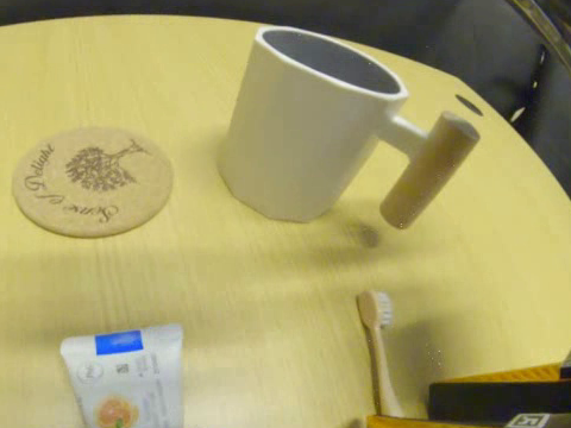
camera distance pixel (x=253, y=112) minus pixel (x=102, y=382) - 0.066 m
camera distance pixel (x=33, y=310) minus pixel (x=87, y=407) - 0.025 m
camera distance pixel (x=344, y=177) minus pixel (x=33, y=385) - 0.089 m
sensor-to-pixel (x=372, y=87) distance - 0.193 m
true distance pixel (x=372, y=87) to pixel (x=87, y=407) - 0.215 m
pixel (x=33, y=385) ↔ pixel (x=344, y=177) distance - 0.182 m
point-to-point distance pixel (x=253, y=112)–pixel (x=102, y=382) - 0.149 m
